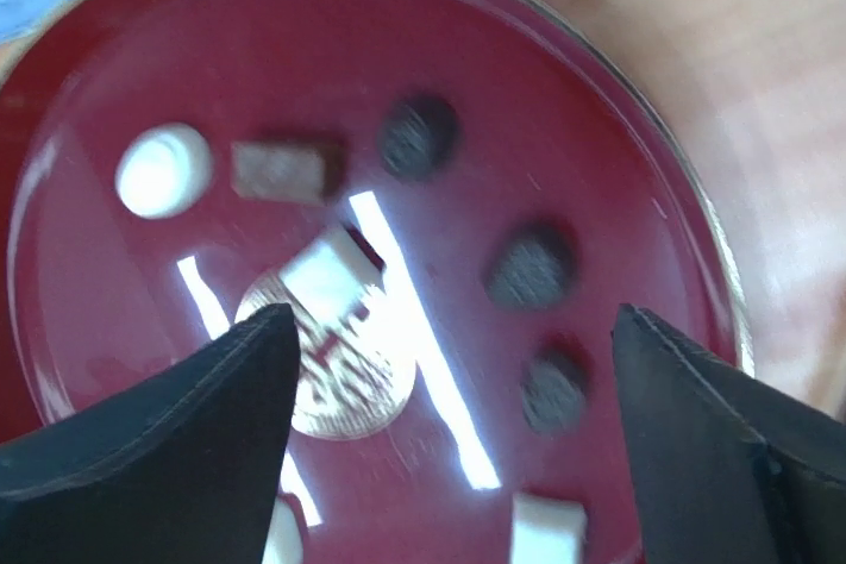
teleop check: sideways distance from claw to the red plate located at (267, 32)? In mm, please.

65 to the left

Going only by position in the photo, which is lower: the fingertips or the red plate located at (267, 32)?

the fingertips

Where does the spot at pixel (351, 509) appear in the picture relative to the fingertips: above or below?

below

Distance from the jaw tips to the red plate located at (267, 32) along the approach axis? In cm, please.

14.1

